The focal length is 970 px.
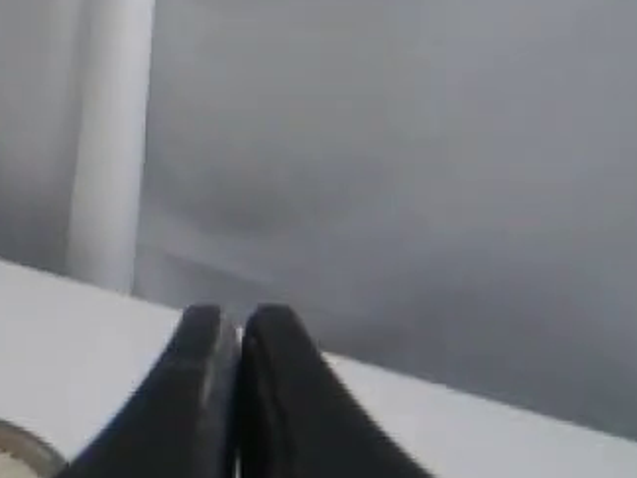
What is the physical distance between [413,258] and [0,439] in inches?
16.58

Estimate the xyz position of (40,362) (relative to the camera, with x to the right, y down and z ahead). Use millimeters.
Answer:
(-202, 90, 700)

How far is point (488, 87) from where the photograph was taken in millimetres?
790

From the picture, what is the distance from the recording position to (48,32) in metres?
0.861

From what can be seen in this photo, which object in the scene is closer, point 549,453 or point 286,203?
point 549,453

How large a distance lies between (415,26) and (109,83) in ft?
0.883

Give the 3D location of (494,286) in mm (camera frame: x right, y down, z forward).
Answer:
(147, 39, 841)

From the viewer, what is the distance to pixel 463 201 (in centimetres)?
83.1

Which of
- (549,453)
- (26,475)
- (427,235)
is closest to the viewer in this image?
(26,475)

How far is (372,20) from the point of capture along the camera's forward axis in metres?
0.805

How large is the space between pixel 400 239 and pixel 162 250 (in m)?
0.251

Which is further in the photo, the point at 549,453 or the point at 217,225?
the point at 217,225

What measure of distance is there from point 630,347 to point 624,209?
0.111m

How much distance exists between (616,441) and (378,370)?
0.167 metres

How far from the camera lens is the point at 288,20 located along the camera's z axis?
831 mm

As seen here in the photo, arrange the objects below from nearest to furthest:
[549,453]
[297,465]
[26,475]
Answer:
[297,465], [26,475], [549,453]

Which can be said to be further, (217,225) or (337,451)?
(217,225)

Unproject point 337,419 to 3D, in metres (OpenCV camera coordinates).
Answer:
(0.002, 0.017, 0.093)

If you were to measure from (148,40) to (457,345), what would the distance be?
1.253ft

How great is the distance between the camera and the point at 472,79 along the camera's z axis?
792mm

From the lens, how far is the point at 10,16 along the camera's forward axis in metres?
0.881

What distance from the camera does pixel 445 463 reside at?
649 millimetres

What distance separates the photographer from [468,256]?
2.768 feet
